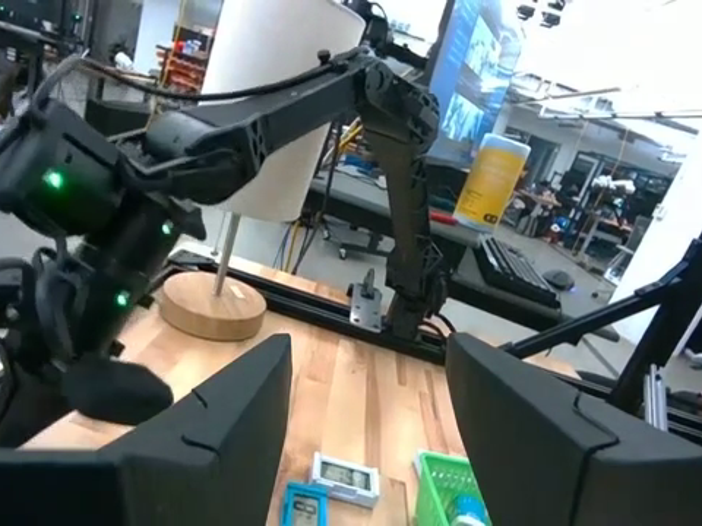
Is the surface at column 233, row 202 located more distant from the camera compared to the surface at column 291, row 306? Reply YES or NO.
NO
Range to the surface at column 306, row 494, in centimeters?
37.8 centimetres
Say which is nearer to the lens: the surface at column 50, row 503 or the surface at column 486, row 399.
the surface at column 50, row 503
From this vantage point, how far off is the surface at column 569, row 183, in centimeters?
464.2 centimetres
Find the distance between the surface at column 689, row 53 and the camera. In centimeters, please.
414.9 centimetres
need distance the surface at column 50, row 503 to the surface at column 306, row 494
In centimeters, please.
38.3 centimetres
